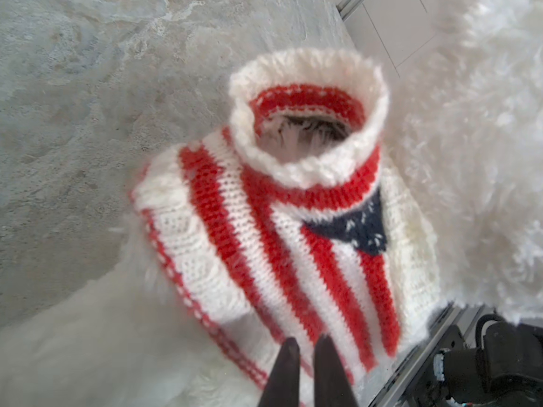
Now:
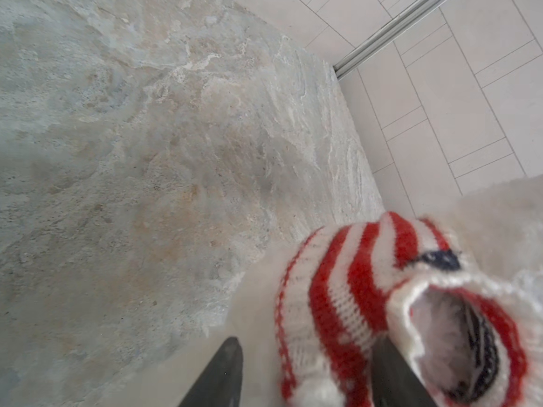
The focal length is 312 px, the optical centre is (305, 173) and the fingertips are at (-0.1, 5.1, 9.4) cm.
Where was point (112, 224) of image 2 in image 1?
[98, 190]
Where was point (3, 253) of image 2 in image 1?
out of view
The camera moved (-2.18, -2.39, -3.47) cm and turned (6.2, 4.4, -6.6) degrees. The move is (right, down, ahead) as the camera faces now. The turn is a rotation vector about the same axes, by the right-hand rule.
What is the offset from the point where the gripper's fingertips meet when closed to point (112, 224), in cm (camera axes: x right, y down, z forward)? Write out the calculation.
In image 1: (98, 190)
Lens distortion: small
With the camera's turn undone = (98, 190) rotated by (-6.2, -4.4, 6.6) degrees = (57, 199)
Parallax in x = 57 − 112 = -55 px
Pixels from centre = 57 − 305 = -248 px
Depth = (focal length × move right − pixels from centre × move ahead) ÷ parallax = (312 × (-2.18) − (-248) × (-3.47)) ÷ (-55) = (-680.16 − 860.56) ÷ (-55) = -1540.72 ÷ (-55) = 28.0 cm
Right of the camera ≈ -17.3 cm
Down from the camera ≈ 4.2 cm
Offset = (right, down, depth) − fingertips = (-17.3, 4.2, 28.0) − (-0.1, 5.1, 9.4) = (-17.2, -0.9, 18.6) cm
Is that point where the fingertips would close? no
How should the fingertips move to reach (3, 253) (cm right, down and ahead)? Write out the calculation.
In image 1: out of view, so can't triangulate
Depth by eye ≈ 22.1 cm
Right of the camera ≈ -21.4 cm
Down from the camera ≈ 5.2 cm
Offset = (right, down, depth) − fingertips = (-21.4, 5.2, 22.1) − (-0.1, 5.1, 9.4) = (-21.3, 0.1, 12.7) cm
Is that point where the fingertips would close? no
